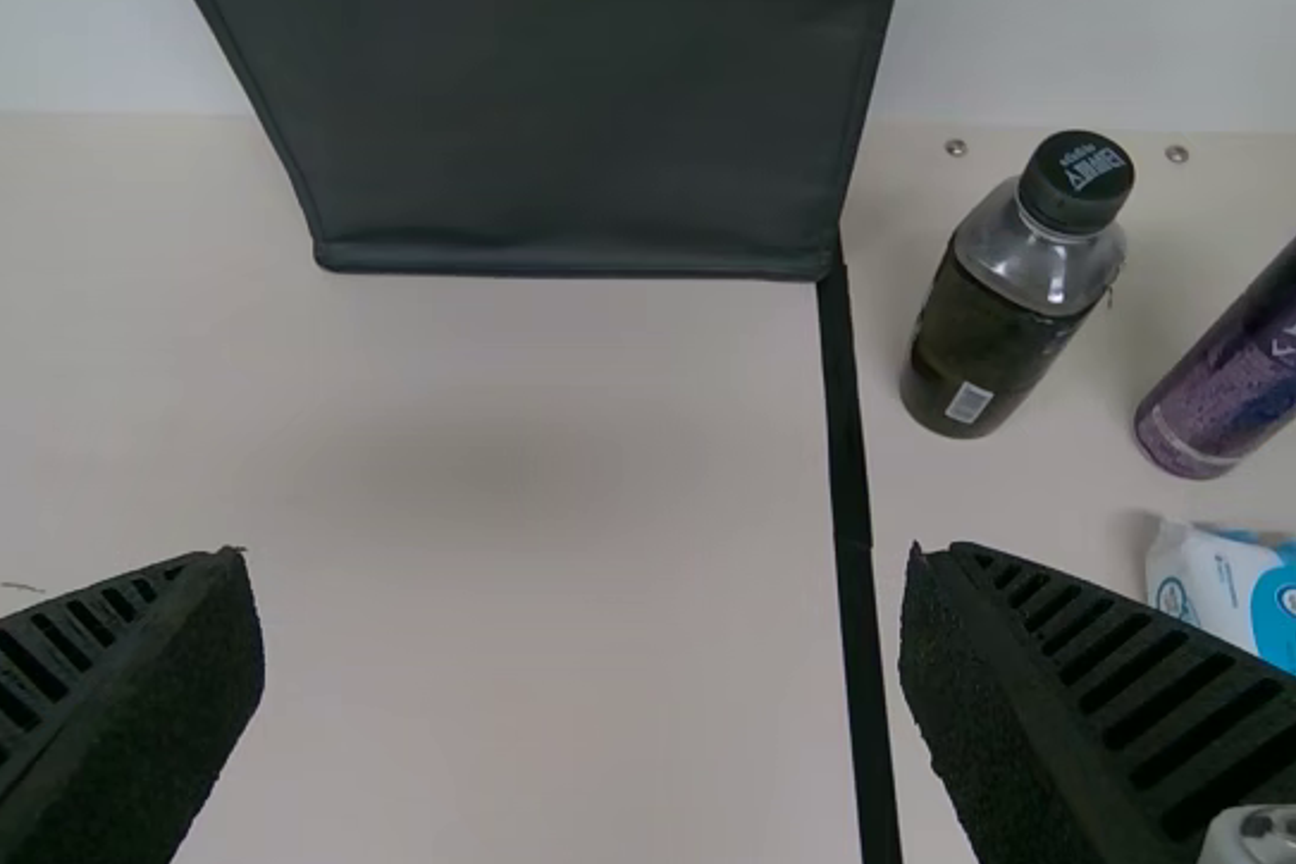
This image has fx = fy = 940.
Operator: the dark bottle @ (1037, 256) how wide
Use mm.
Robot: about 66 millimetres
